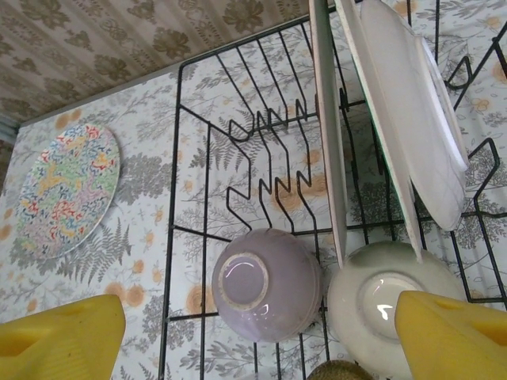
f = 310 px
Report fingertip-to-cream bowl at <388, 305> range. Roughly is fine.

7 inches.

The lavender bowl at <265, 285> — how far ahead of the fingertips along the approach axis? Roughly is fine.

5 inches.

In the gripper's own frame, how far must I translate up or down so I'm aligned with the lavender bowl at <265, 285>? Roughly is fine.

Down: 5 inches.

